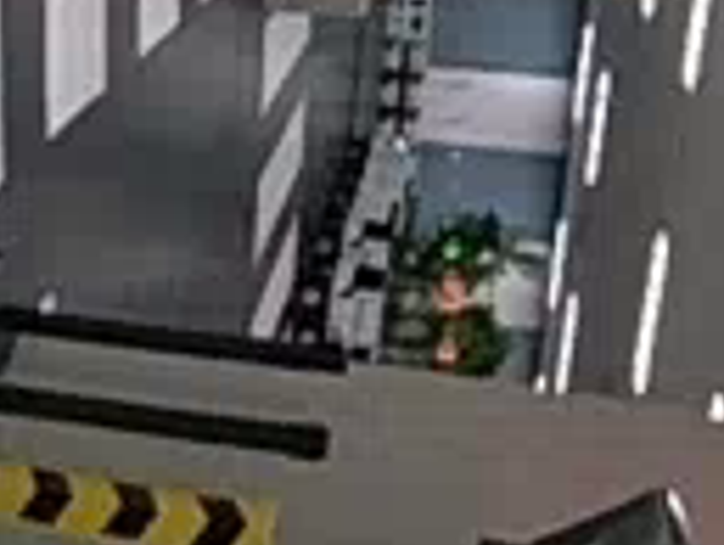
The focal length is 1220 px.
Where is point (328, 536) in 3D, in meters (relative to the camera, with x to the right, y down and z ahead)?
(-0.084, 0.543, 2.632)

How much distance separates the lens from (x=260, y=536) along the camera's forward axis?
260.0cm

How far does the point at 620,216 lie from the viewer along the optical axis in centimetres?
1096.3

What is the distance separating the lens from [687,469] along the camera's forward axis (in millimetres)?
3029

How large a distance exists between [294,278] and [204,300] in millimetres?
3816

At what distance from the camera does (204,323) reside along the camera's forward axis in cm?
604.0

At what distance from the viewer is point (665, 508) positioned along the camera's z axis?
6.627 ft

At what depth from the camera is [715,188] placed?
7.700 metres

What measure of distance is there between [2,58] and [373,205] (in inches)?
353.29

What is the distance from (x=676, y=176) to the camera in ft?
29.411

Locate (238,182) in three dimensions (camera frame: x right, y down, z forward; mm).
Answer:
(-682, -488, 6551)

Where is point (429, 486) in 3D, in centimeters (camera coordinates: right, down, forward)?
(13.2, 46.8, 284.9)

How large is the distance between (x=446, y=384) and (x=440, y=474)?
0.439 metres

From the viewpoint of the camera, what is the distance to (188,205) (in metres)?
5.267

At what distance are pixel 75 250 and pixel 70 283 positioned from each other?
11.1cm

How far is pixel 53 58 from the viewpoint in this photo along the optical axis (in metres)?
3.181
